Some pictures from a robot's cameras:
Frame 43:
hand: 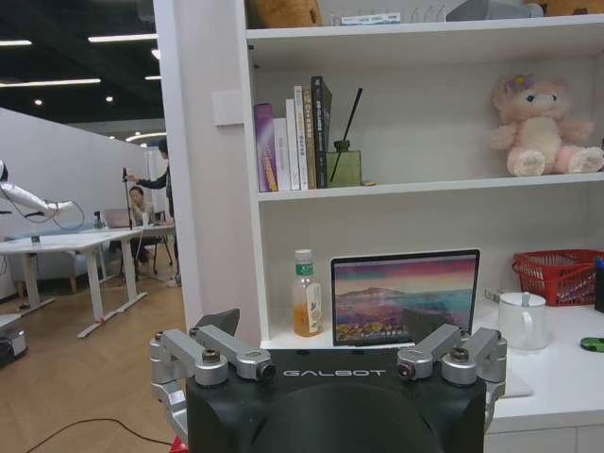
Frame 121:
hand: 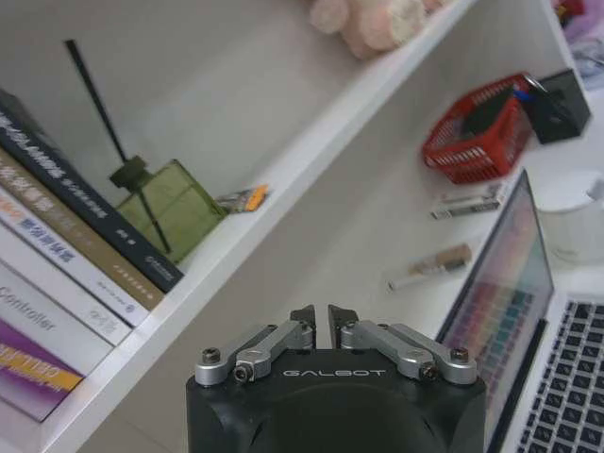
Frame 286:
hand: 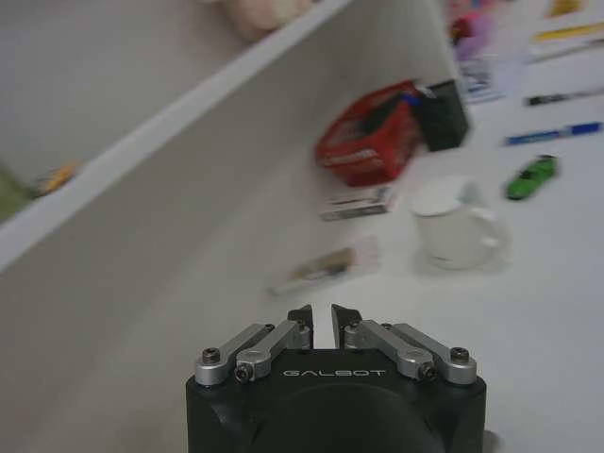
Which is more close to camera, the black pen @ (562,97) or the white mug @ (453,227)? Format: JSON {"estimate": "white mug"}
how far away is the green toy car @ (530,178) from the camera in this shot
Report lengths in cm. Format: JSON {"estimate_cm": 51.5}
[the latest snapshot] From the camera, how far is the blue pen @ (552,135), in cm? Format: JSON {"estimate_cm": 58.4}
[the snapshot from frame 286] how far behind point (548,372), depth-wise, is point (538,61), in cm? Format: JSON {"estimate_cm": 49.7}
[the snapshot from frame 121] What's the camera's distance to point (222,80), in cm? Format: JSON {"estimate_cm": 58.9}
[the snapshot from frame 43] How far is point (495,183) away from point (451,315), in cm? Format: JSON {"estimate_cm": 31.8}
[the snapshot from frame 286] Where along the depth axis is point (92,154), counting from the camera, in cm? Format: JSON {"estimate_cm": 48.9}
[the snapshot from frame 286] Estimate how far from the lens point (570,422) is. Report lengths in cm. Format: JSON {"estimate_cm": 28.7}
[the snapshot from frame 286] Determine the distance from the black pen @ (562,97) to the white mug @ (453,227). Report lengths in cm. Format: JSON {"estimate_cm": 42.8}
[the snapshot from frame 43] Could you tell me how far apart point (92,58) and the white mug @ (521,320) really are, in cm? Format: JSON {"estimate_cm": 611.3}
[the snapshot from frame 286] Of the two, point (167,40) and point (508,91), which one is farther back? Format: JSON {"estimate": "point (508,91)"}
